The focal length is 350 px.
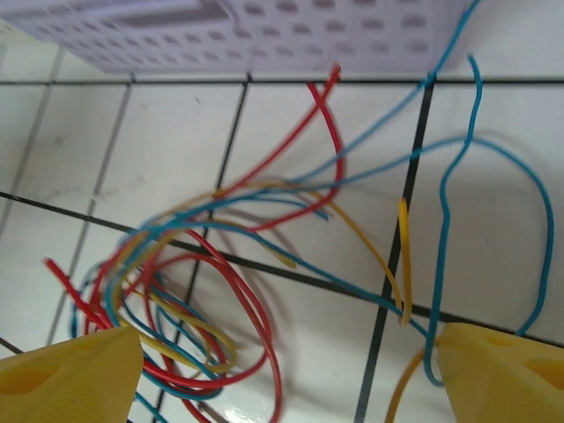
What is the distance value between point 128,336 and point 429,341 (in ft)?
0.359

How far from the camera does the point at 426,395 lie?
5.22 inches

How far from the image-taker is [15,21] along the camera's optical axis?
194mm

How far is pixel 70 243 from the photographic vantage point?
237 mm

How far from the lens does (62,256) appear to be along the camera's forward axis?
238 mm

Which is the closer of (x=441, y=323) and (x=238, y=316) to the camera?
(x=441, y=323)

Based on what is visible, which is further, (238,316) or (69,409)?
(238,316)

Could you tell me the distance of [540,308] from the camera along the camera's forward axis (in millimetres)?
123

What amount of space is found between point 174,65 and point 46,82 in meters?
0.161

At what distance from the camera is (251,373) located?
154 mm

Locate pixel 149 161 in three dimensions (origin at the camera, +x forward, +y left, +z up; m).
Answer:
(0.221, 0.084, 0.034)

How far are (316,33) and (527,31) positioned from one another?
88 millimetres

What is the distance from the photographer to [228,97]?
0.672 feet

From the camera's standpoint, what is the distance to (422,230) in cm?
14.5

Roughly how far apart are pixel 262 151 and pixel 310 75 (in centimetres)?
4.7

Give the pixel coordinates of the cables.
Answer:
(232,275)

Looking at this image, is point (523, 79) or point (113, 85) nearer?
point (523, 79)

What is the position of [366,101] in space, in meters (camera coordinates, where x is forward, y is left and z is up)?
(0.168, -0.041, 0.055)
